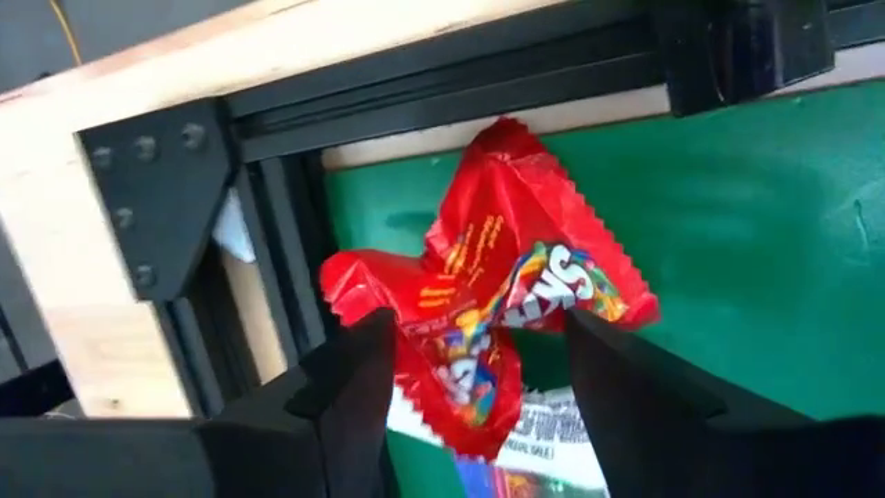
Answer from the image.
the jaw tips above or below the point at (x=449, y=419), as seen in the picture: Above.
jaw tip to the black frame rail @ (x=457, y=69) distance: 6 cm.
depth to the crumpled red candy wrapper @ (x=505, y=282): 11 cm.
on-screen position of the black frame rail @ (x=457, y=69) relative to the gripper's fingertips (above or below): Above.
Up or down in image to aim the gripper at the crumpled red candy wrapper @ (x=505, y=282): Up.
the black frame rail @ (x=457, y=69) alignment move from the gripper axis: 1 cm to the left / 6 cm up.
